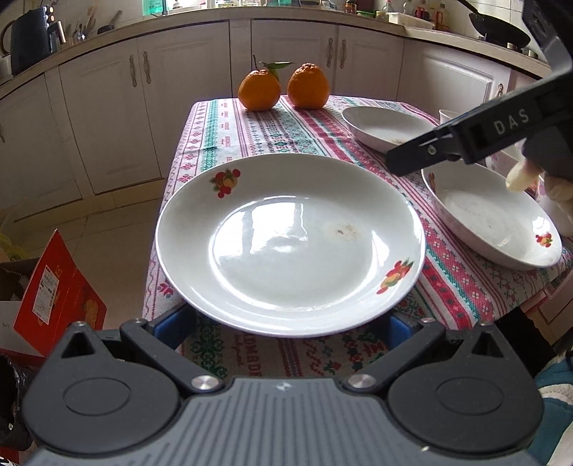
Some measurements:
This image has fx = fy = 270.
Looking at this photo, would you say point <229, 419> is nearer to the camera than point <158, 287>? (Y/N) Y
What depth would a depth sensor at the camera report for point <262, 307>? I need it in millimetres. A rough figure will do. Just the number. 152
Where along the depth axis is point <135, 224>, counting from the camera? I need it in millimetres. A rough figure will do. Just the number. 1097
What is the direct line distance between point <158, 287> and point <322, 131>? I need it in millimetres. A rough figure will do. Just the number. 327
Need depth of point <198, 84> from the camera. I need it in millimetres. A rough figure will do. Just the number. 925
